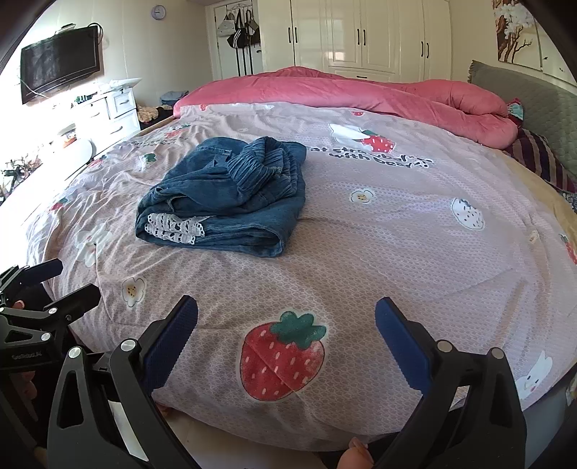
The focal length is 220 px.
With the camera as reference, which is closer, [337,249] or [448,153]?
[337,249]

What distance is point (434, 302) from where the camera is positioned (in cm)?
14.4

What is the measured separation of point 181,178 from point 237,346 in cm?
16.9

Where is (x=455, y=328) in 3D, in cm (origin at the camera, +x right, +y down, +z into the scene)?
(13.3, 7.2, 12.5)

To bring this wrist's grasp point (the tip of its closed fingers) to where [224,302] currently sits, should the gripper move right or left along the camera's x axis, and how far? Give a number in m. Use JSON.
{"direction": "left", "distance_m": 0.050}

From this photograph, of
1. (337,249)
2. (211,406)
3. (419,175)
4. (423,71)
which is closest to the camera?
(211,406)

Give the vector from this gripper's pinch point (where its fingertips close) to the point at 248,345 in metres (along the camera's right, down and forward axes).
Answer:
(-0.028, 0.041, 0.014)

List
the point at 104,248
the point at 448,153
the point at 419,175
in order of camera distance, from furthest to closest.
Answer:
the point at 448,153 > the point at 419,175 > the point at 104,248

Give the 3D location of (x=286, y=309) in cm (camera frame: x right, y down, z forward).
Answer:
(0.0, 5.3, 15.6)

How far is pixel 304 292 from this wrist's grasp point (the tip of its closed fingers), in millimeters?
37

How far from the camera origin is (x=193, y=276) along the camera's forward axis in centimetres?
18.3

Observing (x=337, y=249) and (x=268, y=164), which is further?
(x=268, y=164)

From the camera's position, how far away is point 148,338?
6.7 cm

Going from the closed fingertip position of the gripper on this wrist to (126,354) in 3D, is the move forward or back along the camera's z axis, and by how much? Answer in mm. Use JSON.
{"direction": "back", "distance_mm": 74}

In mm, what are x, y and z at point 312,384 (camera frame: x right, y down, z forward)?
(18, 99, 125)

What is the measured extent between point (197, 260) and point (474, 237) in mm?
299

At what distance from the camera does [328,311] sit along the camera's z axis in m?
0.151

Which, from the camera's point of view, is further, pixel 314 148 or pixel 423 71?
pixel 423 71

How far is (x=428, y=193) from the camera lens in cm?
25.6

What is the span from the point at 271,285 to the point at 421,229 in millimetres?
167

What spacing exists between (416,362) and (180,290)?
0.179m

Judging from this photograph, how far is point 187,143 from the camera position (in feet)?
1.547

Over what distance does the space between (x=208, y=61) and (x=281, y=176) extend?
3.694 meters

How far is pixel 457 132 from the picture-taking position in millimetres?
563

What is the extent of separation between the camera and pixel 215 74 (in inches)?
107.06

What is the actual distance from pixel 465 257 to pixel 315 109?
62.4 cm

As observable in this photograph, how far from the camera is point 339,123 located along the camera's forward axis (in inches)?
19.49
